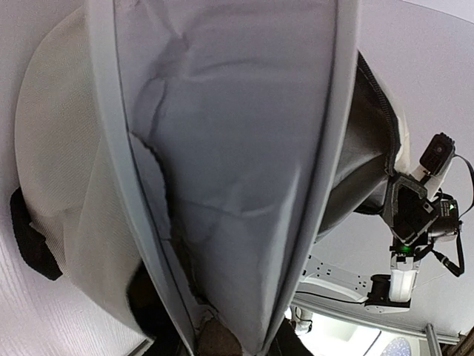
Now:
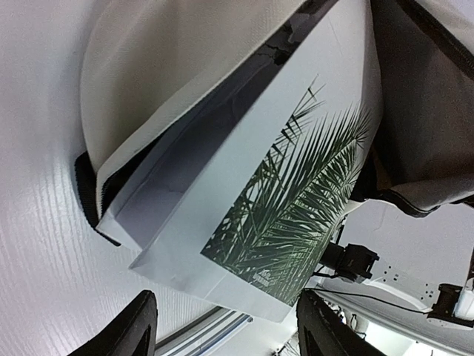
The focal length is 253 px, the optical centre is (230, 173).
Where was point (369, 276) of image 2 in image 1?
[304, 272]
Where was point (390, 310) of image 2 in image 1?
[328, 300]
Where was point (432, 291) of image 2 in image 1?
[365, 281]
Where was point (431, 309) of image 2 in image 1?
[367, 297]
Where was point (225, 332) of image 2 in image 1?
hidden
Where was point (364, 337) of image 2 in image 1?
[310, 324]
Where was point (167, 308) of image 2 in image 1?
[122, 332]
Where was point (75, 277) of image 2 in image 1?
[43, 324]
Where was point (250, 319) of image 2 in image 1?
hidden
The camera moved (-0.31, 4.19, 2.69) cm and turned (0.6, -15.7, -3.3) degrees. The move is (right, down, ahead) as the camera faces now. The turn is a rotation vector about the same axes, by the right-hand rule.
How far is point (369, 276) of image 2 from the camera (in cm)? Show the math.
Same point in image 1: (304, 272)
Lens distortion: too large to triangulate
Depth: about 47.0 cm
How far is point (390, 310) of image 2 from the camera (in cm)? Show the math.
Same point in image 1: (328, 300)
Lens distortion: too large to triangulate
Depth: about 63.8 cm
